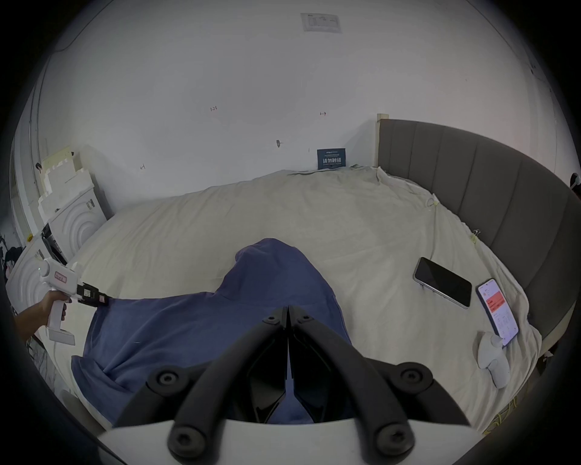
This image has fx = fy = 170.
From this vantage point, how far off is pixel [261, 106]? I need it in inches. roughly 30.5 inches
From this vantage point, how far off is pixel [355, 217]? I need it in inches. roughly 18.7 inches
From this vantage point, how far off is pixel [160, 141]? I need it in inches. roughly 31.4 inches
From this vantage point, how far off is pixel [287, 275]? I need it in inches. roughly 12.9 inches
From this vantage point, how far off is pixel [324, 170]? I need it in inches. roughly 35.7 inches
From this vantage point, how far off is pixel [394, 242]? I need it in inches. roughly 14.5 inches
